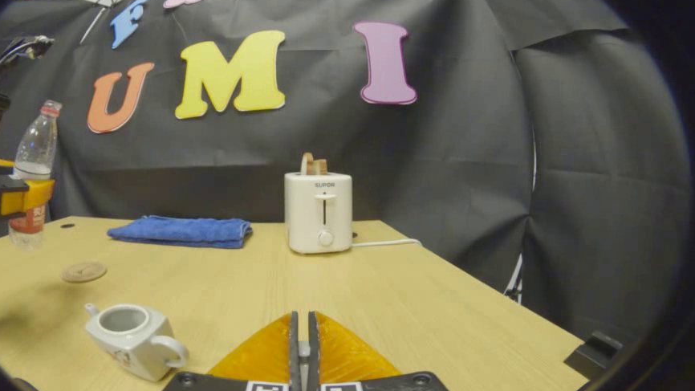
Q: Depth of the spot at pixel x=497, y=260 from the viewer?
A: roughly 70.8 centimeters
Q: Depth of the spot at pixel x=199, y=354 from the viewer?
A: roughly 17.0 centimeters
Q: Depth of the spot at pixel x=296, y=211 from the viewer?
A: roughly 51.9 centimeters
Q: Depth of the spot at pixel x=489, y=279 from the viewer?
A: roughly 71.8 centimeters
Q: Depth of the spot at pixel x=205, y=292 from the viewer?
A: roughly 30.4 centimeters
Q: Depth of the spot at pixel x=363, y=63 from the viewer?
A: roughly 68.6 centimeters
